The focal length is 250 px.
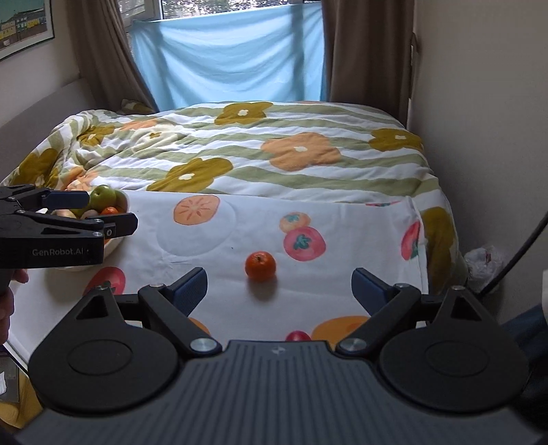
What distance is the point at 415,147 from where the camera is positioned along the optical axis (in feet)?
2.762

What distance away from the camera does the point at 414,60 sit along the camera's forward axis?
1020 mm

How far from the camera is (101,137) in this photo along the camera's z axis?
1075 mm

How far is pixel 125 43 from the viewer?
1186mm

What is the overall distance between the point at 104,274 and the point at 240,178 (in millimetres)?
515

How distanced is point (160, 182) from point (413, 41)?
134.9cm

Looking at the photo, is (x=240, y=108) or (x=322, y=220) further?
(x=240, y=108)

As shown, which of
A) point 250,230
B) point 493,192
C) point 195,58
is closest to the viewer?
point 250,230

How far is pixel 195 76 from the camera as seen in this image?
1.446 metres

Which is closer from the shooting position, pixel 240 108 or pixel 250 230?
pixel 250 230

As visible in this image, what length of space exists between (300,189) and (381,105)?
957 mm

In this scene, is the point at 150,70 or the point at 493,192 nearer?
the point at 493,192

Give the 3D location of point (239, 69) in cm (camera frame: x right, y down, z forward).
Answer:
(-23.7, -89.2, 140.9)

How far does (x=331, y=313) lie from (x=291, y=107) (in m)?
1.087

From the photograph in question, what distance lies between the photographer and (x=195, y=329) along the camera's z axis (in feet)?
0.209

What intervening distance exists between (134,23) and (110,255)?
171.7 cm

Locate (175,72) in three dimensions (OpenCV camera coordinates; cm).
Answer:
(-68.2, -93.6, 142.6)

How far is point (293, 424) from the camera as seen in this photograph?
1.33 inches

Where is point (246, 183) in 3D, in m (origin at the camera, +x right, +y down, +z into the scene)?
(-0.092, -0.085, 0.750)

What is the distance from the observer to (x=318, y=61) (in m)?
1.342

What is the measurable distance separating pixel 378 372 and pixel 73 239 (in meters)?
0.151

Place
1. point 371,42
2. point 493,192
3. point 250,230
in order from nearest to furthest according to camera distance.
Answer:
1. point 250,230
2. point 493,192
3. point 371,42

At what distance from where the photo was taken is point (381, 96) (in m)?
1.274
